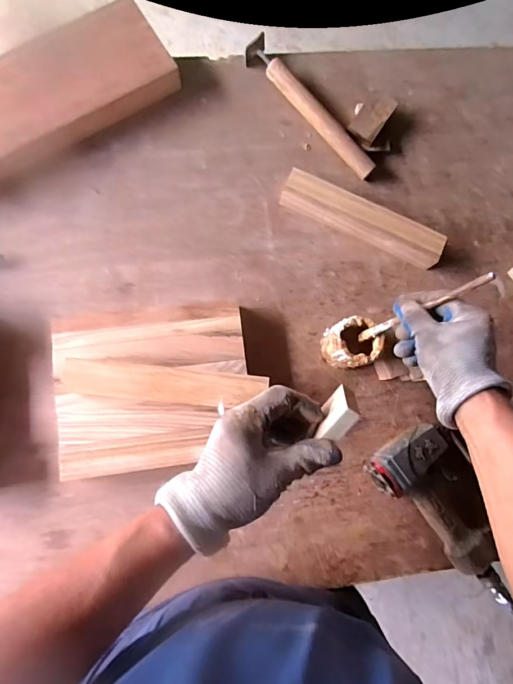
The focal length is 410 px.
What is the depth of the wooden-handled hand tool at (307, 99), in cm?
63.6
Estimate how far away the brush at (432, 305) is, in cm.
46.8
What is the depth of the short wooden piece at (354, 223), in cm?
62.2
